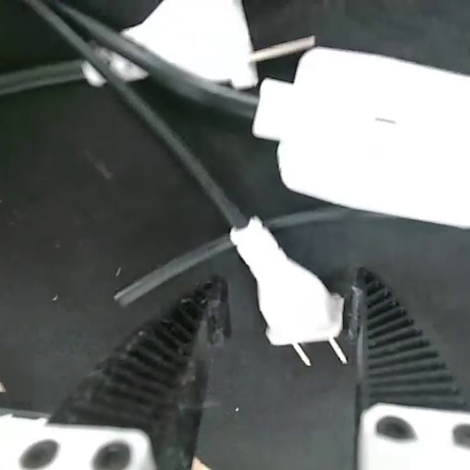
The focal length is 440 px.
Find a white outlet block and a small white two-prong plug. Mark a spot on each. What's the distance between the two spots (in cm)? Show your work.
White outlet block: pixel (398, 137), depth ≈ 9.6 cm
Small white two-prong plug: pixel (295, 304), depth ≈ 13.0 cm
Gap in the image plane ≈ 4.6 cm
Depth gap = 13.0 − 9.6 = 3.4 cm
Straight-line distance = √(gap in the image plane² + depth gap²) = √(4.6² + 3.4²) = 5.7 cm
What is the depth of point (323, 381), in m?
0.16
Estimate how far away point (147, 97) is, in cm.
11.4
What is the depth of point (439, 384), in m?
0.09
